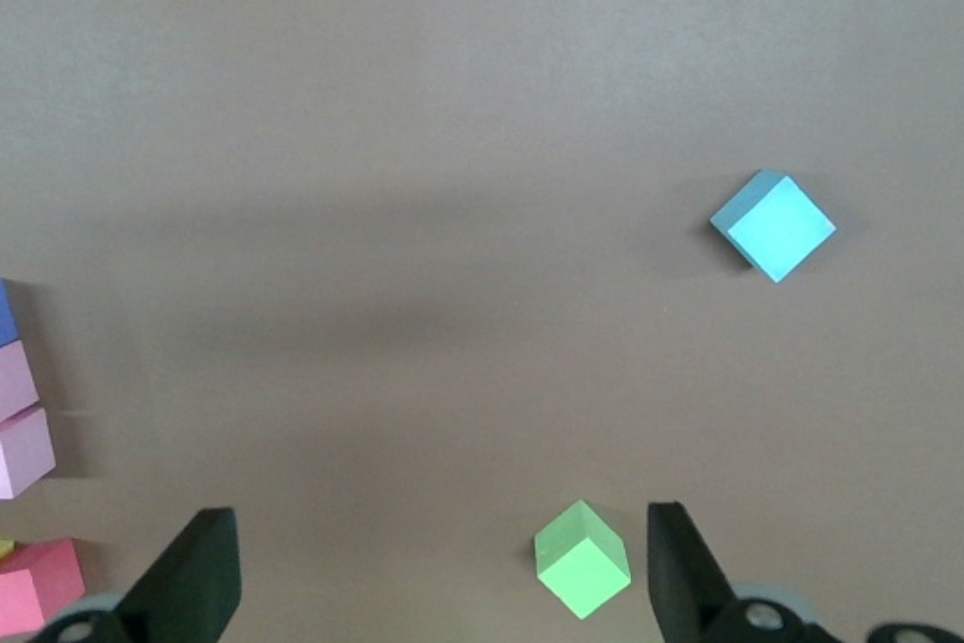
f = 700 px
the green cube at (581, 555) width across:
3.2 in
